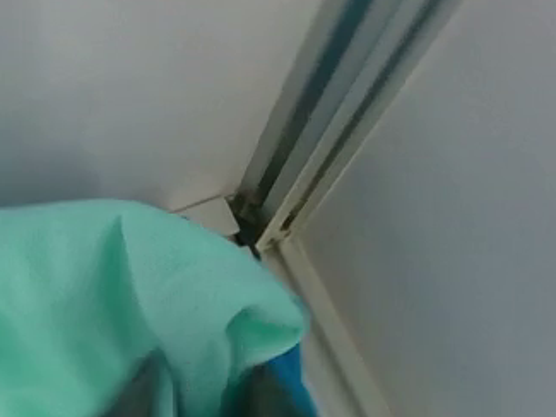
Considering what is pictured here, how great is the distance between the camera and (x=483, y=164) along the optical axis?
224mm

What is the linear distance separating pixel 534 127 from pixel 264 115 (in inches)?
4.70

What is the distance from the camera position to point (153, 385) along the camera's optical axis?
125 mm

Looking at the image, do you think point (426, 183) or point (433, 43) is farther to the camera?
point (426, 183)

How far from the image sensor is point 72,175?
252mm

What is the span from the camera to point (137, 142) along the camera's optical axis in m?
0.255

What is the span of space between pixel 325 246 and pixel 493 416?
11.3 centimetres

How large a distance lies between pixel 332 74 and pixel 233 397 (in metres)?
0.157

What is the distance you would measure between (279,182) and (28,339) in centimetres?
16.8

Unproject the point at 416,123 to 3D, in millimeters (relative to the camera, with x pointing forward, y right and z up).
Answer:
(246, 48, 29)

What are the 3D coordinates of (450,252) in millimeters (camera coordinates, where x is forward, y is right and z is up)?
(251, 62, -17)

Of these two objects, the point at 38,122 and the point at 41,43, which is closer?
the point at 41,43

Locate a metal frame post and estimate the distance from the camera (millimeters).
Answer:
[385,26], 228 millimeters

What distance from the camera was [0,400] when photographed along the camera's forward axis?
18.5 centimetres

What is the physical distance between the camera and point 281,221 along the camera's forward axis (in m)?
0.344

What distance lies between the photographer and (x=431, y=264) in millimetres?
264

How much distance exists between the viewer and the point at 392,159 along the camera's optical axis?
0.868 feet

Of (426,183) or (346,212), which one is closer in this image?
(426,183)
